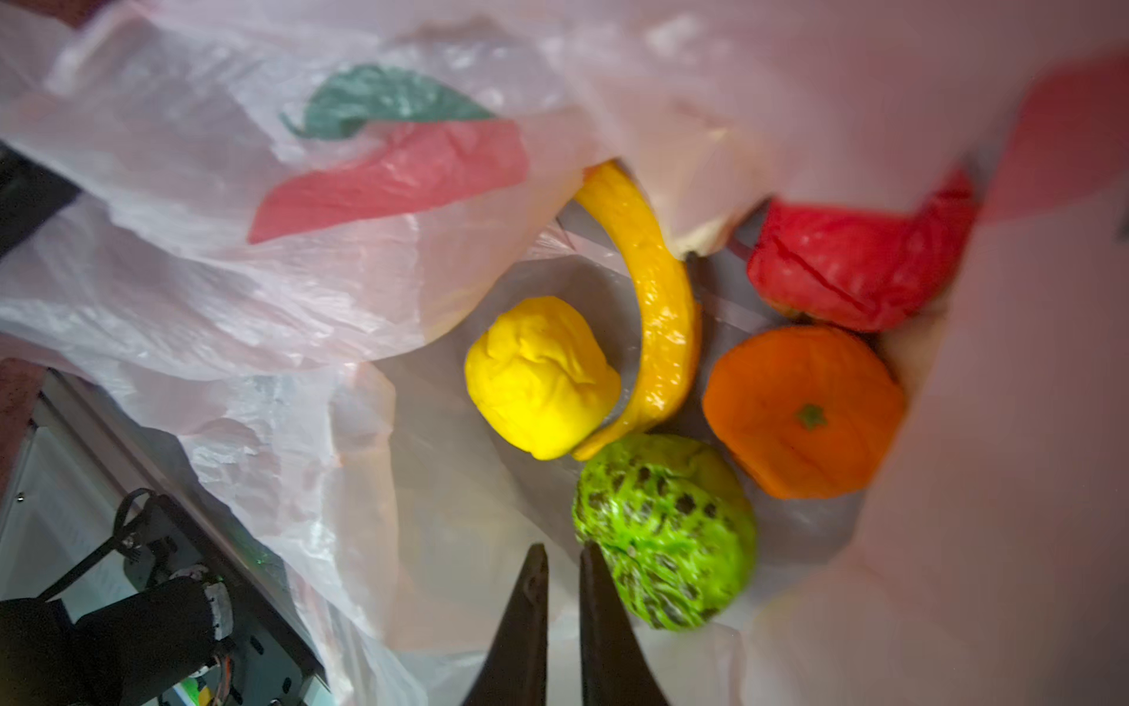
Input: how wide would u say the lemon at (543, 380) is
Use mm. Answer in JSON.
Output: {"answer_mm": 58}
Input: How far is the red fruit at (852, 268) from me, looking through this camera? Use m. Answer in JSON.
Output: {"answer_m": 0.131}
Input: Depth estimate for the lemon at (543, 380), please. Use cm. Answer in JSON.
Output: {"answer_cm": 16.1}
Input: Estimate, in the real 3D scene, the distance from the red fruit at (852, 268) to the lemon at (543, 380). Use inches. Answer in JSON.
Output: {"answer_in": 4.5}
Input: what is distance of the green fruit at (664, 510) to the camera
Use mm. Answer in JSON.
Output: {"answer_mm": 143}
